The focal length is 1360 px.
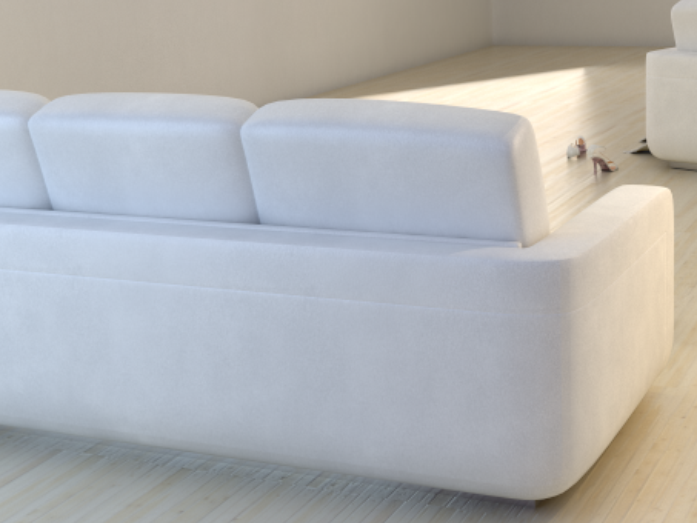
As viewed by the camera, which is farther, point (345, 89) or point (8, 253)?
point (345, 89)

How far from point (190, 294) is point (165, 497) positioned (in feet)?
1.48

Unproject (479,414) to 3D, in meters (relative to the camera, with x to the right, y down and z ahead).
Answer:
(0.27, 0.31, 2.83)

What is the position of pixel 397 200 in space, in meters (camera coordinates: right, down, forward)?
(0.11, -0.13, 2.92)

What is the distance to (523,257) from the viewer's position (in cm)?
273

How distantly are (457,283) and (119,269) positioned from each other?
82 cm

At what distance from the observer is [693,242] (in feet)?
17.0

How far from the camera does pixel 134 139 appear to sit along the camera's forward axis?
10.2 feet

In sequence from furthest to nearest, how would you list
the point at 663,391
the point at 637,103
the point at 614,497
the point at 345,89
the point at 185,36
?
1. the point at 345,89
2. the point at 637,103
3. the point at 185,36
4. the point at 663,391
5. the point at 614,497

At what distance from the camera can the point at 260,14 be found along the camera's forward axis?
9220 mm

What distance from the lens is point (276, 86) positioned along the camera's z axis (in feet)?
31.2

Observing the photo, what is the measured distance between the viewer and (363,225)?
2.99 metres

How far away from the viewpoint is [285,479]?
3.16 metres

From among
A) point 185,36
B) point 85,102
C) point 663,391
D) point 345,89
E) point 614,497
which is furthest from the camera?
point 345,89

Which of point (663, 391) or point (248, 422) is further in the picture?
point (663, 391)

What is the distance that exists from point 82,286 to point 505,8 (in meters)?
10.7

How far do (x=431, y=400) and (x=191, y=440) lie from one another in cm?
63

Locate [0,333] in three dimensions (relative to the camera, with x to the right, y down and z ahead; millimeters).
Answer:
(-828, 167, 3326)

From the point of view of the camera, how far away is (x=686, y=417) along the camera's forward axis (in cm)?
342

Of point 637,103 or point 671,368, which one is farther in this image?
point 637,103

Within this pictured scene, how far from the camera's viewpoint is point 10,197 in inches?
133

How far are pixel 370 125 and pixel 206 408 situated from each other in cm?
75

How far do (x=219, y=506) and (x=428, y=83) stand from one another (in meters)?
7.74
